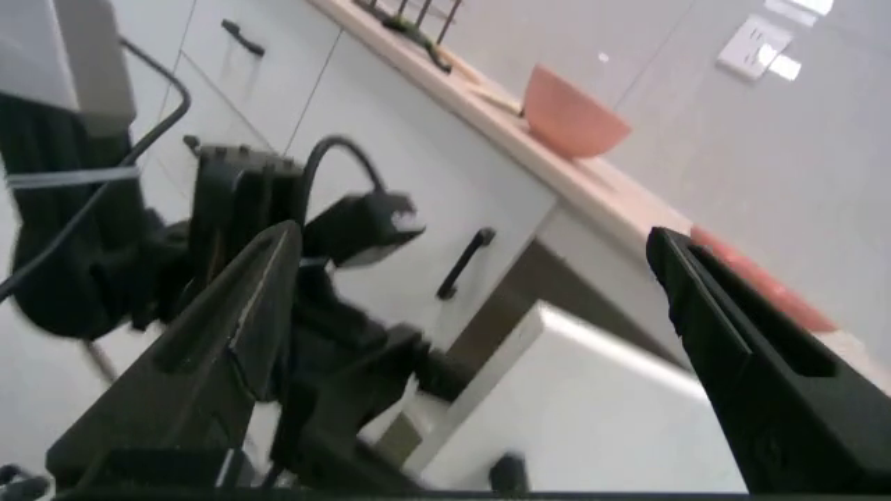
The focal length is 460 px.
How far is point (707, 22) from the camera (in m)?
0.888
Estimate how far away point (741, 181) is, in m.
0.871
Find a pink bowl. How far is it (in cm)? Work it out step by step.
Position in the image: (574, 124)
Edge pixels: (524, 93), (609, 148)
Size in the image = sqrt((609 - 524)**2 + (148 - 93)**2) = 101 px
Real size ~ 12.2 cm
Distance = focal length * real size / size in the image = 460 * 12.2 / 101 = 55.6 cm
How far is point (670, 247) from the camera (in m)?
0.113
